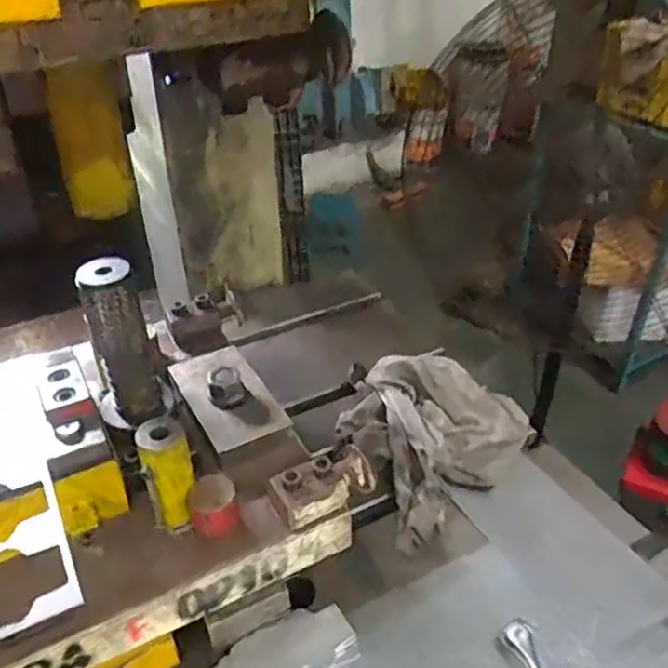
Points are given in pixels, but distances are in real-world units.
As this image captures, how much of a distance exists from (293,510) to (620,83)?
2.26 m

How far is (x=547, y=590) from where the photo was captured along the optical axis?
0.69 m

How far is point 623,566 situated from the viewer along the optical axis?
28.23 inches

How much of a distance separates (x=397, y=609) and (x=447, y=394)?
0.29 metres

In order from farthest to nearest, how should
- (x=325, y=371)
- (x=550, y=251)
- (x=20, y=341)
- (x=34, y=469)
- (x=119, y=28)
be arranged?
(x=550, y=251)
(x=20, y=341)
(x=325, y=371)
(x=34, y=469)
(x=119, y=28)

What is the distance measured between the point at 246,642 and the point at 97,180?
41.6cm

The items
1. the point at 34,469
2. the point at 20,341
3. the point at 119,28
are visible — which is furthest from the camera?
the point at 20,341

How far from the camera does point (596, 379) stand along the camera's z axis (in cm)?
275.2

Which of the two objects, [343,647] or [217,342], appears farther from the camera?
[217,342]

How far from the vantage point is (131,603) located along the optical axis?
538 millimetres

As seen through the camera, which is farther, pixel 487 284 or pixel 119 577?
pixel 487 284

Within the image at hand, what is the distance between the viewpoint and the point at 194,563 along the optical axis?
56.3 cm

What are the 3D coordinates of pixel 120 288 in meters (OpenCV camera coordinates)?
(-0.181, -0.038, 0.566)

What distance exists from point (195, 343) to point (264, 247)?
0.35 metres

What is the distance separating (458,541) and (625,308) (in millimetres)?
2007

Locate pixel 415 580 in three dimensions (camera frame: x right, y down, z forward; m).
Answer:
(0.085, 0.256, 0.695)

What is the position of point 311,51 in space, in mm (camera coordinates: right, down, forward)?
(-14, -178, 421)

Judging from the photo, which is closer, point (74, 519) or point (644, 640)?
point (74, 519)

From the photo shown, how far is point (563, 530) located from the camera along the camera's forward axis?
745 mm

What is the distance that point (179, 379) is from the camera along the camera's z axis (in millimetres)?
727

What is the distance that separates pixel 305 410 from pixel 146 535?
34.8 cm

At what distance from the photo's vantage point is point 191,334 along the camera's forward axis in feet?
2.71

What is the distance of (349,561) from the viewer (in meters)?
0.69
